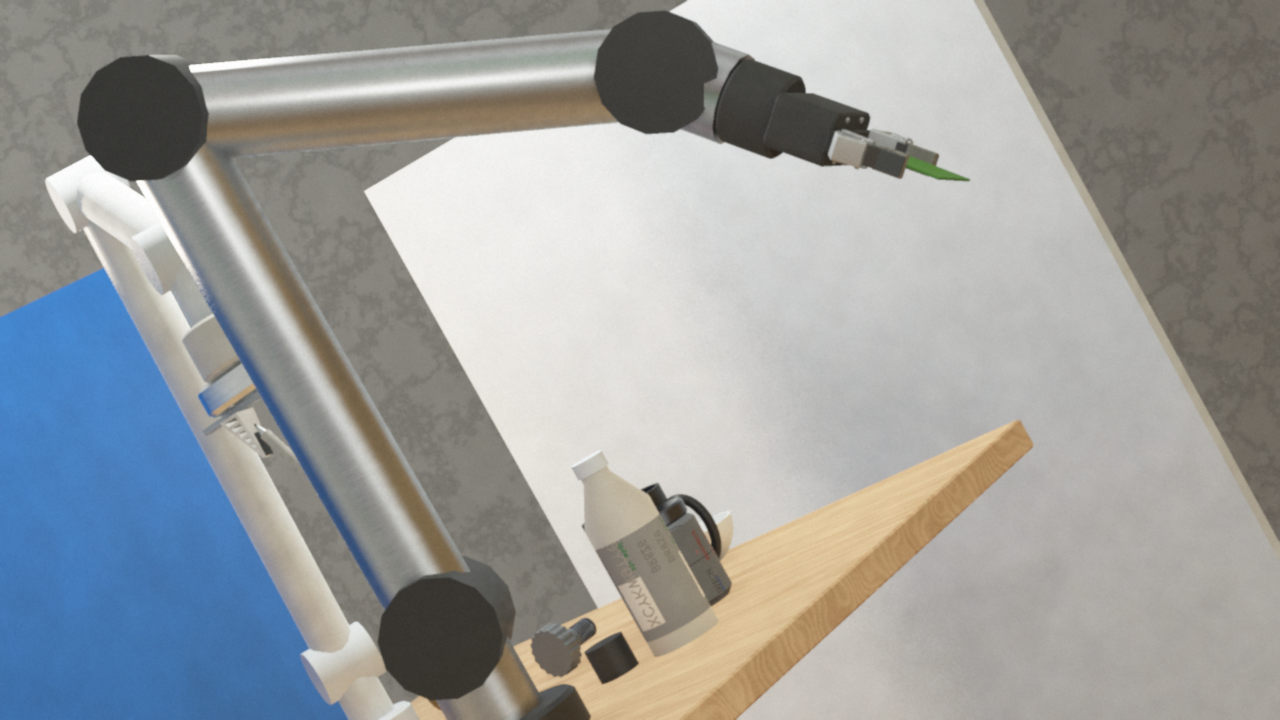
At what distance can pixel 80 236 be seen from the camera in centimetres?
524.7

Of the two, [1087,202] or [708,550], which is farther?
[1087,202]

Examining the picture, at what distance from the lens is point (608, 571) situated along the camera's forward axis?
269.0cm

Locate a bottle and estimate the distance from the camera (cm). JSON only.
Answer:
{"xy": [642, 559], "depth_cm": 266.8}

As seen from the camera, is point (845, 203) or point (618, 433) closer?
point (845, 203)

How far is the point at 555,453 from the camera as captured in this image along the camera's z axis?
3562mm

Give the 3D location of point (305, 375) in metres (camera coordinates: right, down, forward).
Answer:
(-0.266, 0.012, 2.495)

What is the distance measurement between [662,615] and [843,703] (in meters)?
0.853

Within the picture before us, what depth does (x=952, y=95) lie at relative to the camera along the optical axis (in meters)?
3.181

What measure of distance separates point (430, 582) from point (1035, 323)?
95.2 cm

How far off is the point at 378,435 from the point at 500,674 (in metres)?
0.215

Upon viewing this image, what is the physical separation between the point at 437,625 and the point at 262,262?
320 mm

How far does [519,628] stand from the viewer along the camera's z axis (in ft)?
17.536

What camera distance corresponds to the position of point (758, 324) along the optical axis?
11.083ft

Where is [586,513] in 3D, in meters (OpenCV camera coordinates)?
(-0.046, 0.131, 2.687)

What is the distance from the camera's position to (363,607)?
530.6 centimetres

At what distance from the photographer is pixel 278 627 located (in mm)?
3313

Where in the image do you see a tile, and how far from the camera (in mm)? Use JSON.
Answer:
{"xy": [933, 170], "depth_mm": 2480}

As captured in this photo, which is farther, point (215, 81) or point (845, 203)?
point (845, 203)
